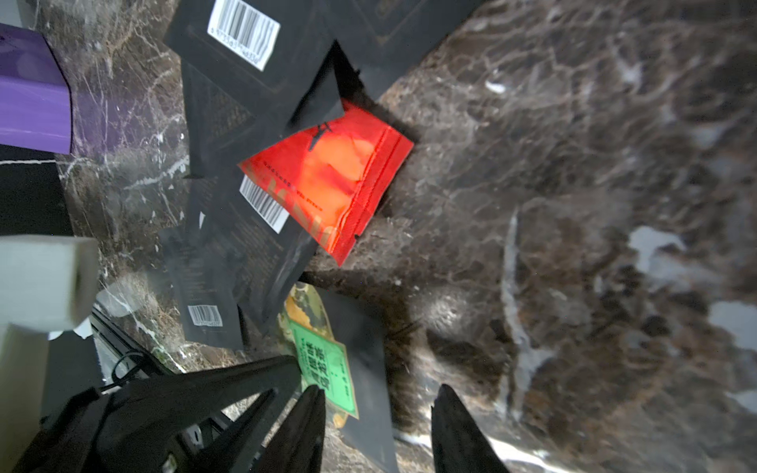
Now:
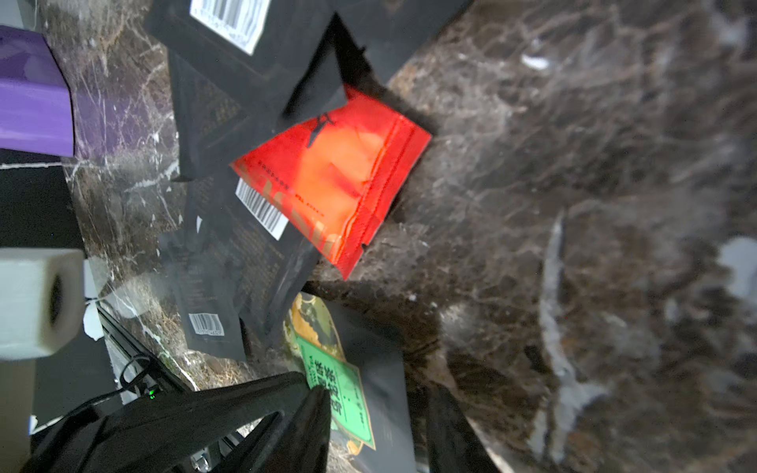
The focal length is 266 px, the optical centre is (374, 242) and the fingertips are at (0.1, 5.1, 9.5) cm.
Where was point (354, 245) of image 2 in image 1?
[347, 236]
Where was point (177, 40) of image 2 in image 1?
[193, 54]
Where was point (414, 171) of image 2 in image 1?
[400, 172]
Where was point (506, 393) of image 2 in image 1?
[476, 362]
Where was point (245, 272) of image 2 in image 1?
[245, 264]
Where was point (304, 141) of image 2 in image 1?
[306, 145]
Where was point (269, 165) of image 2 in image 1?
[274, 166]
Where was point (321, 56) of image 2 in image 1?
[323, 75]
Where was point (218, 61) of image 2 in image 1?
[232, 74]
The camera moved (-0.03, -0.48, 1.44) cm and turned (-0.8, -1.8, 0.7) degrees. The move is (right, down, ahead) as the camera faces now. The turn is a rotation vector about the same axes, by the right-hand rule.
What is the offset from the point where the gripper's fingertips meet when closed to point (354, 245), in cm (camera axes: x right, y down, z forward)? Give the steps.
Match in image 1: (347, 236)
Lens distortion: small
Corrected for the turn = (347, 236) rotated by (0.8, 1.8, -0.7) degrees = (355, 233)
Shift in y = 233 − 245 = -12 px
Pixels from centre = 233 − 242 = -9 px
Depth = (focal length × move down − pixels from centre × move ahead) / shift = (266 × (-0.48) − (-9) × 1.44) / (-12) = (-127.68 − (-12.96)) / (-12) = -114.72 / (-12) = 9.6 cm
Right of the camera = (x − centre x) × depth / focal length = (354 − 374) × 9.6 / 266 = -0.7 cm
Down from the camera = (y − centre y) × depth / focal length = (245 − 242) × 9.6 / 266 = 0.1 cm
From the fingertips = (right, down, depth) − fingertips = (-0.7, 0.1, 9.6) − (0.1, 5.1, 9.5) = (-0.8, -5.0, 0.1) cm
Between the fingers? no
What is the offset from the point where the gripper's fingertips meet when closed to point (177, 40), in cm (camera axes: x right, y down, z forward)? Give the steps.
Match in image 1: (193, 54)
Lens distortion: small
Corrected for the turn = (193, 54) rotated by (0.8, 1.8, -0.7) degrees = (201, 55)
Shift in x = 201 − 177 = 24 px
Pixels from centre = 201 − 374 = -173 px
Depth = (focal length × move right − pixels from centre × move ahead) / shift = (266 × (-0.03) − (-173) × 1.44) / 24 = (-7.98 − (-249.12)) / 24 = 241.14 / 24 = 10.0 cm
Right of the camera ≈ -7.4 cm
Down from the camera ≈ -7.1 cm
From the fingertips = (right, down, depth) − fingertips = (-7.4, -7.1, 10.0) − (0.1, 5.1, 9.5) = (-7.5, -12.2, 0.5) cm
Between the fingers? no
